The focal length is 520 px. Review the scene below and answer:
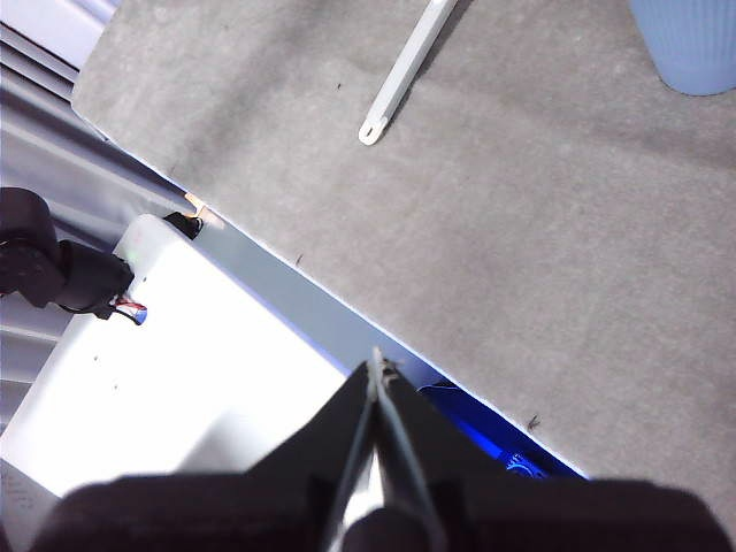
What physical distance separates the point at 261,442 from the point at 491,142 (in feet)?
0.925

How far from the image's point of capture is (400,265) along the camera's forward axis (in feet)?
1.205

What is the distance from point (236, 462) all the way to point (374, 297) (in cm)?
17.7

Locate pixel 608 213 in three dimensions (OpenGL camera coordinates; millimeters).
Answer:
(135, 36, -303)

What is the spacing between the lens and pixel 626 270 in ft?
0.950

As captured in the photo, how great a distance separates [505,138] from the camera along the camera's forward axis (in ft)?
1.150

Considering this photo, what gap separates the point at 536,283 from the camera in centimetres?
31.4

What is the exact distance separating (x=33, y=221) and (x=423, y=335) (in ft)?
1.096

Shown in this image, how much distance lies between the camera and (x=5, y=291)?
425 mm

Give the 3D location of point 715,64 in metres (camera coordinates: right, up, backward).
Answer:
(0.160, 0.099, -0.245)

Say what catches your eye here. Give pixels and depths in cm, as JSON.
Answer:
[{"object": "brush handle", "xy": [406, 70], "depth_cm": 40.2}]

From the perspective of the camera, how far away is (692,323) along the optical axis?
0.873 feet

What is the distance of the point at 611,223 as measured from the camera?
0.300 metres

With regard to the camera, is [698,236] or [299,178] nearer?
[698,236]

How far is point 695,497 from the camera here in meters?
0.058

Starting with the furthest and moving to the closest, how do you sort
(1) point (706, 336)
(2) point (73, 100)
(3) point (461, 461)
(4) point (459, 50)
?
(2) point (73, 100) > (4) point (459, 50) > (1) point (706, 336) > (3) point (461, 461)

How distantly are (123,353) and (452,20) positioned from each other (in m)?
0.427

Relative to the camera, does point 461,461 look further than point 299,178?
No
